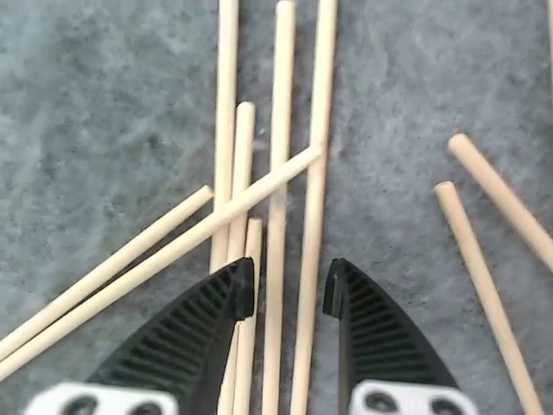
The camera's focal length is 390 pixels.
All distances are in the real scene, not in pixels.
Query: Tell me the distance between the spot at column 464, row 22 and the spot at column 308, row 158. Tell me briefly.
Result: Looks like 65 millimeters.
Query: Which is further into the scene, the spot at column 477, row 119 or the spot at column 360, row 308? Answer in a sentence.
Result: The spot at column 477, row 119 is deeper.
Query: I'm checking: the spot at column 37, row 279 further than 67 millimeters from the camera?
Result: yes
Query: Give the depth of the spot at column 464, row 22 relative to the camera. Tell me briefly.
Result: 124 millimeters, roughly.
